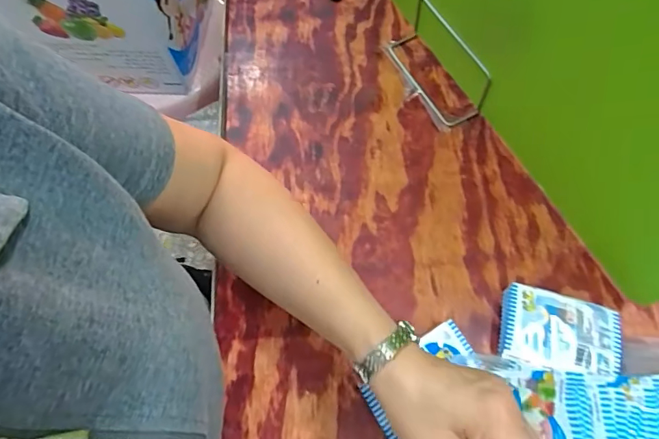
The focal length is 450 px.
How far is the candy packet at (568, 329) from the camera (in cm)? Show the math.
Edges: (500, 318), (622, 348)
Real span ≈ 12.2 cm
Span in pixels = sqrt((622 - 500)^2 + (348 - 318)^2) = 126 px
Depth = focal length * real span / span in pixels = 450 * 12.2 / 126 = 43.6 cm
